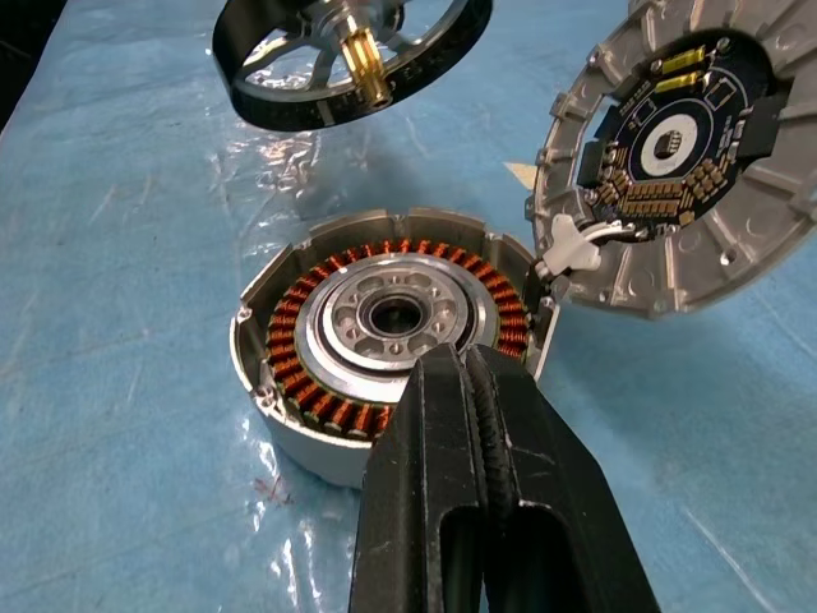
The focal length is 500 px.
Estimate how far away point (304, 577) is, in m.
0.131
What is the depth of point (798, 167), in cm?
9.6
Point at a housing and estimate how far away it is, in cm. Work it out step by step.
Location: (389, 326)
Opposite edges: (257, 406), (520, 245)
Size in the image = √((520 - 257)² + (406 - 245)²) = 308 px
Actual size ≈ 9.5 cm
Depth = focal length × actual size / size in the image = 500 × 9.5 / 308 = 15.4 cm
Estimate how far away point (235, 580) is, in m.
0.131
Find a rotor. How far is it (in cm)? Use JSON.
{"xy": [352, 51], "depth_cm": 14.9}
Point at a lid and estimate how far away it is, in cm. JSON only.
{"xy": [683, 155], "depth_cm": 12.3}
